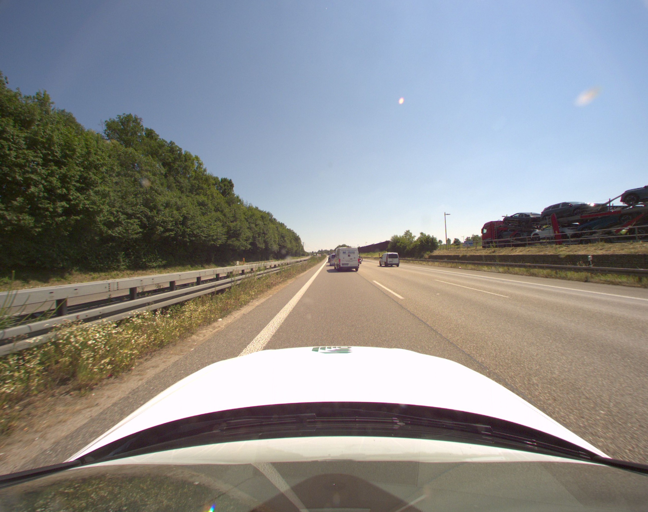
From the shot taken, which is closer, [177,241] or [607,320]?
[607,320]

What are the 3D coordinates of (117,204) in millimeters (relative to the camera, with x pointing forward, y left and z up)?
(27604, 24052, 5638)

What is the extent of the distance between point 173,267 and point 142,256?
6.36 m

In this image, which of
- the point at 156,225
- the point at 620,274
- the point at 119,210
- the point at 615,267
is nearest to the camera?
the point at 620,274

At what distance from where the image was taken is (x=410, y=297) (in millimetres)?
8711

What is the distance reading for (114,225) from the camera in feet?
91.2

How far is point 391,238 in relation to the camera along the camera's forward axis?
66.5m

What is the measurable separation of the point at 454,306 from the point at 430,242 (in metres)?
41.3

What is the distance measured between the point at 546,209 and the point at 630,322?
2431 centimetres

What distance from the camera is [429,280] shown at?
14092mm

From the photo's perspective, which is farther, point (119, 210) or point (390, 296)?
point (119, 210)

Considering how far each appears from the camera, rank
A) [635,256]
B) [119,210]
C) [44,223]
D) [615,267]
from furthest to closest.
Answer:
[119,210] → [44,223] → [615,267] → [635,256]

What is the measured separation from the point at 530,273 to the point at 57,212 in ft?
123

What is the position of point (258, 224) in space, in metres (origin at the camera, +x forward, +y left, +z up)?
(77.70, 22.49, 9.37)

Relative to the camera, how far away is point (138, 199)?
30.6m

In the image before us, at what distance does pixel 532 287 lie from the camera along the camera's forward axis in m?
10.8

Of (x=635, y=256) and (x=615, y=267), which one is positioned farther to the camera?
(x=615, y=267)

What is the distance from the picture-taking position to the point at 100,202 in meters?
23.8

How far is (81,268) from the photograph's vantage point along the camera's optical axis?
2573 centimetres

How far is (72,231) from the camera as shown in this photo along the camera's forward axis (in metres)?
22.2

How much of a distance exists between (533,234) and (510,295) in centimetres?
2209

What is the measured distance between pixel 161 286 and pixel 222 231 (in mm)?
48901

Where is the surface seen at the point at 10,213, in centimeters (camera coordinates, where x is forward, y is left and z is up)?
(1799, 2362, 299)
